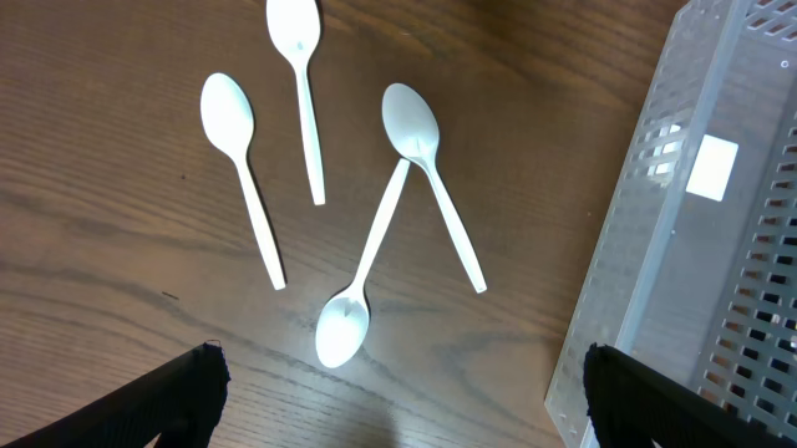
(1) Check whether the white spoon at (407, 117) sits less than 50 centimetres away from the jaw tips. Return JSON.
Solution: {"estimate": true}
